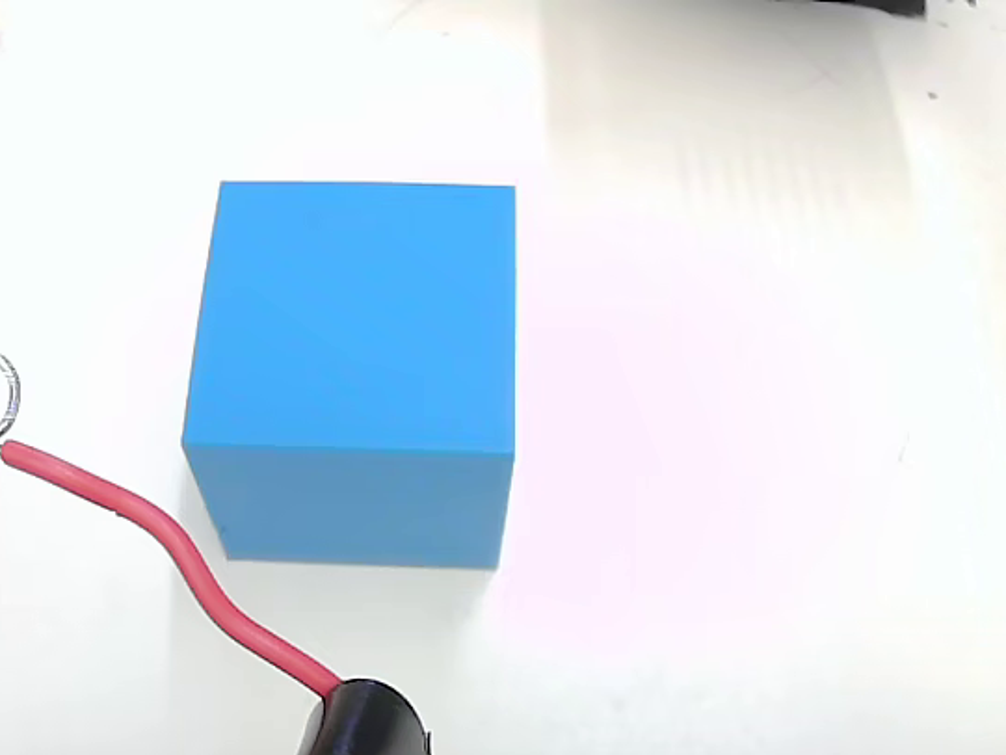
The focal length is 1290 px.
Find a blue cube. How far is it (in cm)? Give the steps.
Pixel: (352, 363)
Endpoints: (192, 369), (513, 378)
Apparent span = √((513 − 192)² + (378 − 369)²) = 321 px
Physical span ≈ 5.3 cm
Depth = focal length × physical span ÷ apparent span = 1290 × 5.3 ÷ 321 = 21.3 cm
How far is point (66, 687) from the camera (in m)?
0.234
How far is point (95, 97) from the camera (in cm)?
29.8
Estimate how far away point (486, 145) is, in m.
0.299
